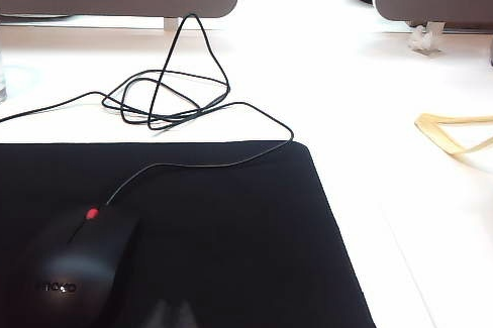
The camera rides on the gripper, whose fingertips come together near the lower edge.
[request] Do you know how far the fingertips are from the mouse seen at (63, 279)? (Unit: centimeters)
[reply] Looks like 17.3 centimeters.
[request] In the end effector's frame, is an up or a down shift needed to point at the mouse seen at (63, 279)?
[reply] Move the gripper down.
